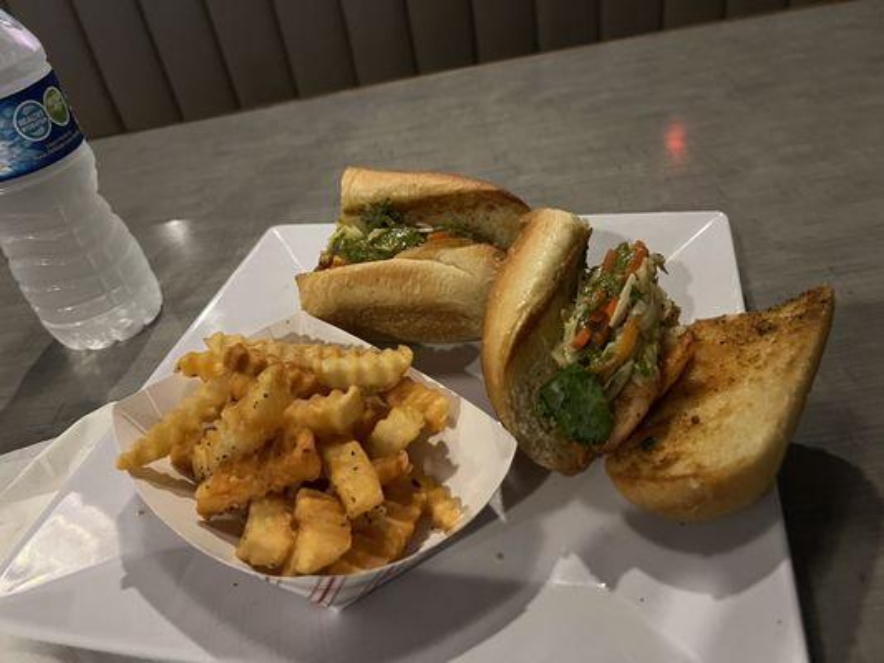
Query: In this picture, how far from the camera is the sandwich located at (576,342)?
Result: Around 41.2 centimetres
Query: How much distance separates the camera from the green herb garnish located at (578,405)?
Result: Around 39.4 centimetres
Query: distance camera the paper food tray located at (438,456)
Result: Around 41.0 centimetres
Query: Which of the two, the spot at (835,256) or the crinkle cut fry located at (345,363), is further from the camera?
Result: The spot at (835,256)
